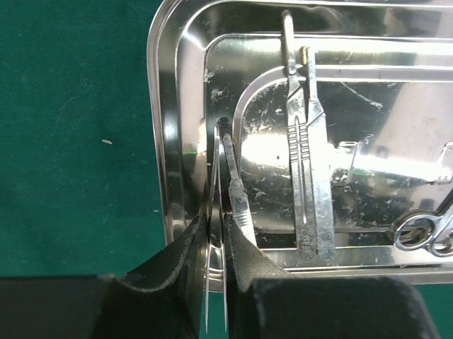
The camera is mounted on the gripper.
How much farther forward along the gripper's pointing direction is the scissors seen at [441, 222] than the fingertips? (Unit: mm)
Looks like 5 millimeters.
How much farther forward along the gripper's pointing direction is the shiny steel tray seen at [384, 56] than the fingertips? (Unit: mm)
Looks like 38 millimeters.
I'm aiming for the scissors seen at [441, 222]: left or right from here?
Right, judging by the image.
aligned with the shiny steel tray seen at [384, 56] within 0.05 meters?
No.
